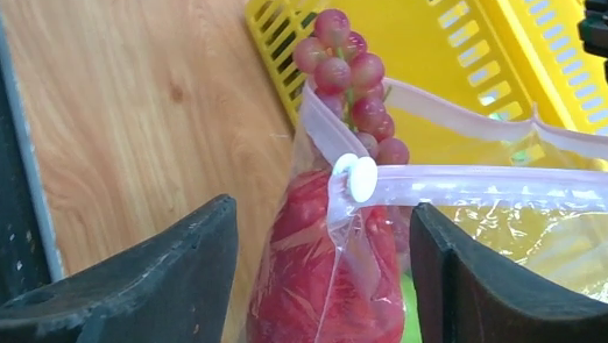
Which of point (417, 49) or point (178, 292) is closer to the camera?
point (178, 292)

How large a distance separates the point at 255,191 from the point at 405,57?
16.3cm

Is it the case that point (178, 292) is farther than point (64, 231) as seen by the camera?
No

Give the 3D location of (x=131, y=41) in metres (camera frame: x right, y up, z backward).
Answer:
(-0.134, 0.102, -0.396)

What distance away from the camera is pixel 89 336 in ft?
0.220

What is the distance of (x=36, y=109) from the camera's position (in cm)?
32.7

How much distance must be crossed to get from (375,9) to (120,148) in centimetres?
21.2

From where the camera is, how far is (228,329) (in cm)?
35.4

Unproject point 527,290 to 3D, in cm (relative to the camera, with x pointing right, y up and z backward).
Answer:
(3.5, -1.9, -7.7)

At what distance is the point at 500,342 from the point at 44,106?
33.5 centimetres

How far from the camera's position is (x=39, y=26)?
350mm

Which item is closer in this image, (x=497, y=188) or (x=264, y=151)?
(x=497, y=188)

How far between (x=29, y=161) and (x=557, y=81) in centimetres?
52.4

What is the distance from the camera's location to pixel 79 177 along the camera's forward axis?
329 millimetres

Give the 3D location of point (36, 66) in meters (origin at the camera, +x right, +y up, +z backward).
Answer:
(-0.175, 0.069, -0.338)

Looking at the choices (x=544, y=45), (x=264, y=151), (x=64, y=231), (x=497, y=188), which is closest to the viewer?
(x=497, y=188)

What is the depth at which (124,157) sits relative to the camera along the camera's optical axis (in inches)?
13.96

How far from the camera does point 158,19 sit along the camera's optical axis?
425 millimetres

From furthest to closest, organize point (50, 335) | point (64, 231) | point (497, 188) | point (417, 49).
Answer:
point (417, 49)
point (64, 231)
point (497, 188)
point (50, 335)

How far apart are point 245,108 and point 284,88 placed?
44 millimetres

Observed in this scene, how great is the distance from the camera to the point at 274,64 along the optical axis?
0.469 metres

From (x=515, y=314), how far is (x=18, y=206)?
30.2 cm

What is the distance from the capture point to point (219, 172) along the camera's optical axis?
0.403 meters
